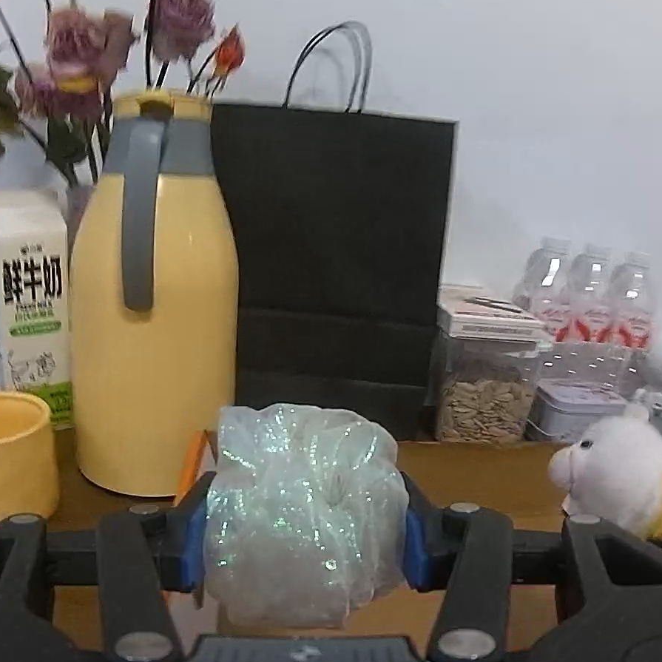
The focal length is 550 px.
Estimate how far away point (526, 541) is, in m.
0.10
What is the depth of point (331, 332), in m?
0.54
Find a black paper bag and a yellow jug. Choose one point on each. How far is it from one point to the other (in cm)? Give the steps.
Black paper bag: at (339, 269), depth ~ 52.3 cm
Yellow jug: at (154, 328), depth ~ 38.0 cm
Offset in the image plane ~ 15.1 cm
Depth offset = 52.3 - 38.0 = 14.3 cm
Straight-line distance = sqrt(offset in the image plane**2 + depth offset**2) = sqrt(15.1**2 + 14.3**2) = 20.8 cm
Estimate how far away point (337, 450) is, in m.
0.14
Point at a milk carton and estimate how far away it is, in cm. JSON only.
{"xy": [29, 307], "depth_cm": 46.3}
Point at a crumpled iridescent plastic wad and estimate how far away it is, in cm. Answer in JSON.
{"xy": [302, 514], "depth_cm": 12.3}
